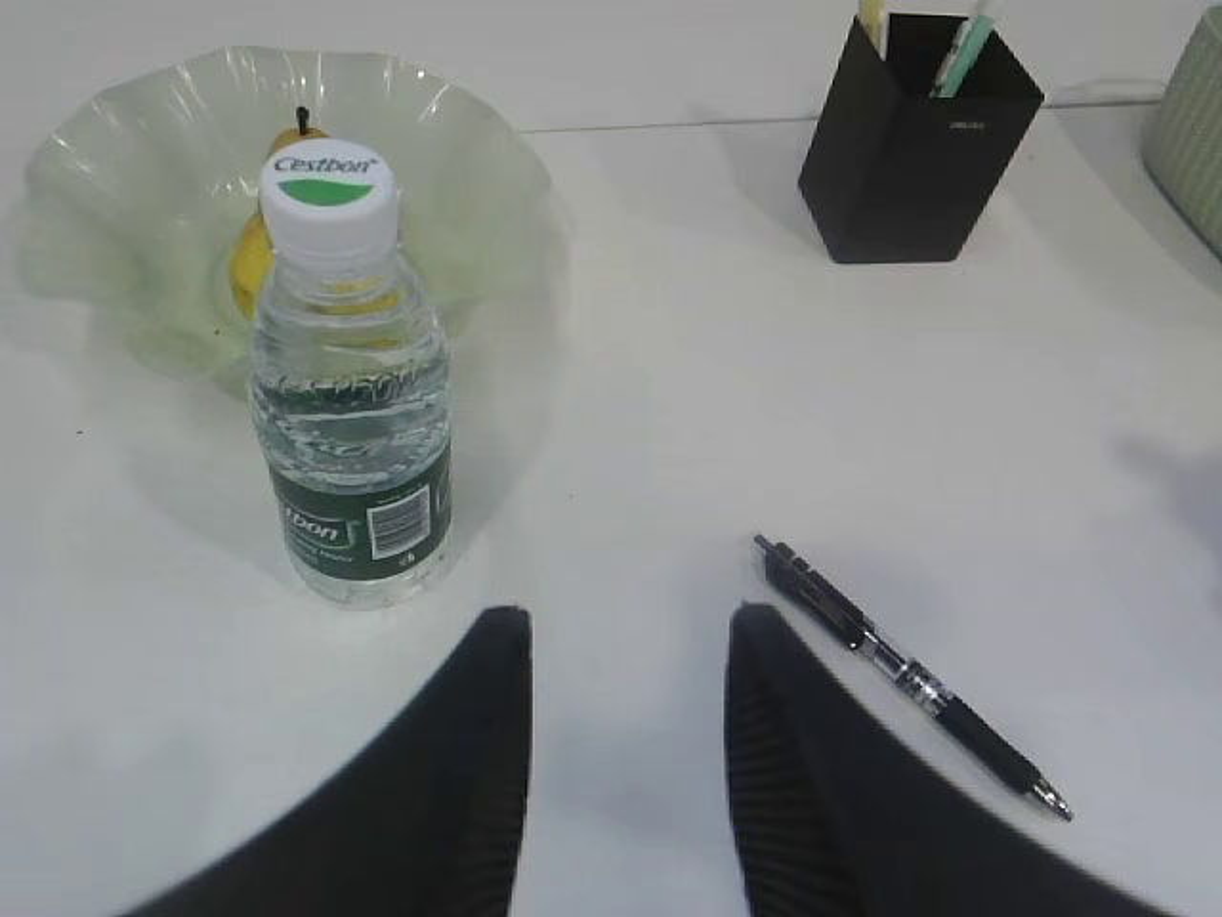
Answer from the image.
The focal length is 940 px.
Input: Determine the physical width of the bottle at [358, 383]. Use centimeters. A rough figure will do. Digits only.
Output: 5
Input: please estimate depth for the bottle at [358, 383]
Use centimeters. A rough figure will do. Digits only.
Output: 26
